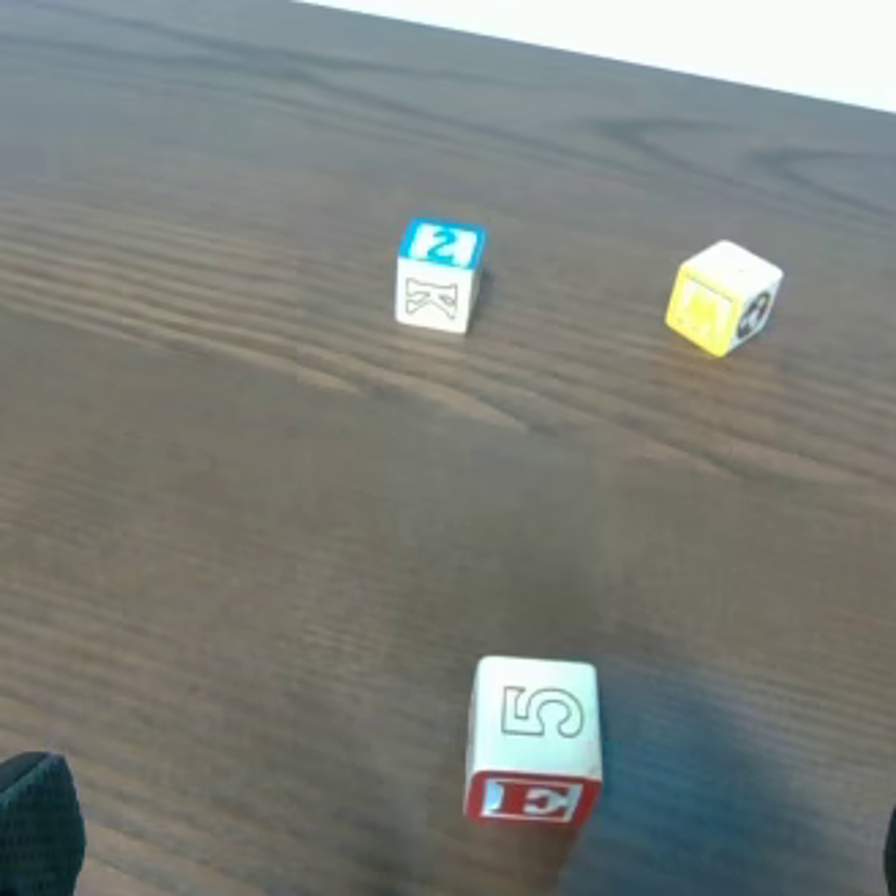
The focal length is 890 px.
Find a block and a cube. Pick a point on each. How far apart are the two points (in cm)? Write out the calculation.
Block: at (728, 281), depth ≈ 34.1 cm
Cube: at (535, 758), depth ≈ 20.1 cm
Offset across the image ≈ 16.5 cm
Depth offset = 34.1 - 20.1 = 14.0 cm
Straight-line distance = sqrt(offset across the image^2 + depth offset^2) = sqrt(16.5^2 + 14.0^2) = 21.6 cm
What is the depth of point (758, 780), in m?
0.236
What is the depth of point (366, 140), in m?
0.451
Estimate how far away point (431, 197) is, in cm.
41.9
